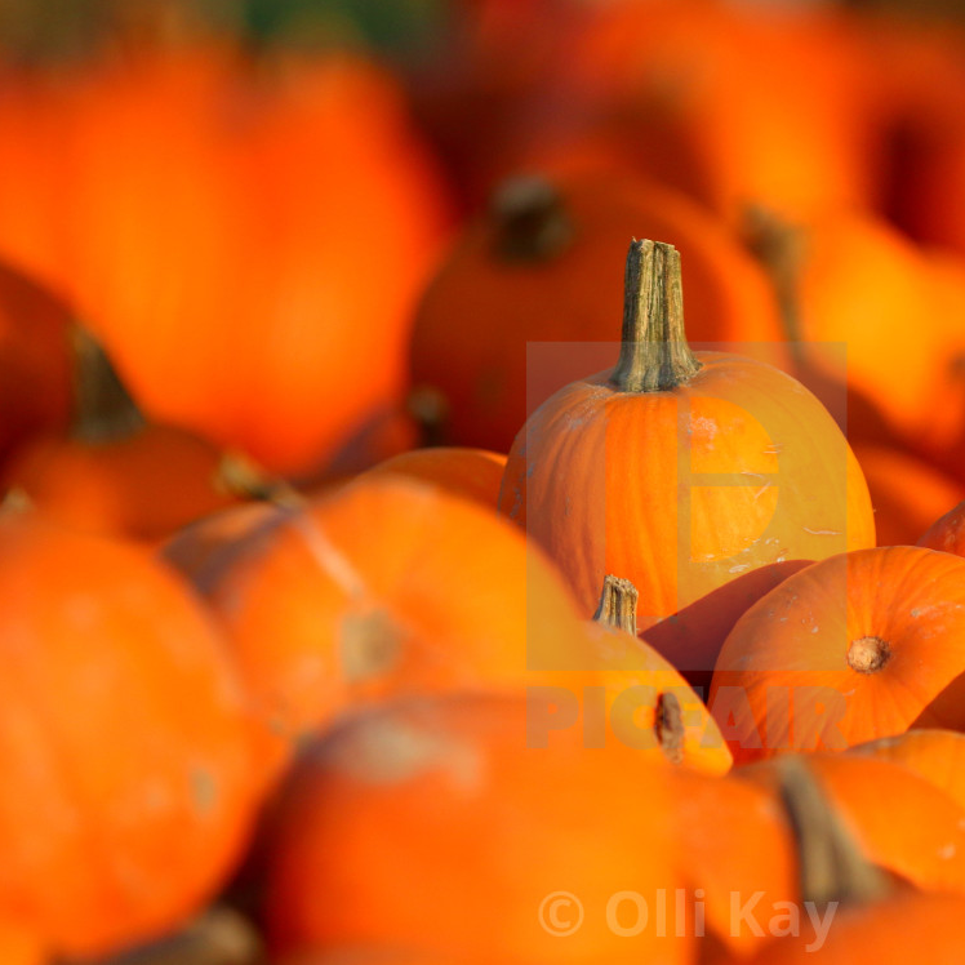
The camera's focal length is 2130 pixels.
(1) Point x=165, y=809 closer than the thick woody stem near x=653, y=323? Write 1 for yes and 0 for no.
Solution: 1
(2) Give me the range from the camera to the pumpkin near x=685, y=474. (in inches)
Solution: about 37.0 inches
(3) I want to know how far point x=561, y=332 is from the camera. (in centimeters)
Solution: about 130.4 centimeters
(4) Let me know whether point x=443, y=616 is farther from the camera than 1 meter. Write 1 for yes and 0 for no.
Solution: 0
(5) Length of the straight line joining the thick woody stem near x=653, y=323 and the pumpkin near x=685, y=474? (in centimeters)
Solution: about 8.0 centimeters
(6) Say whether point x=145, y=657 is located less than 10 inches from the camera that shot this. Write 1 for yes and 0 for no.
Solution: 0
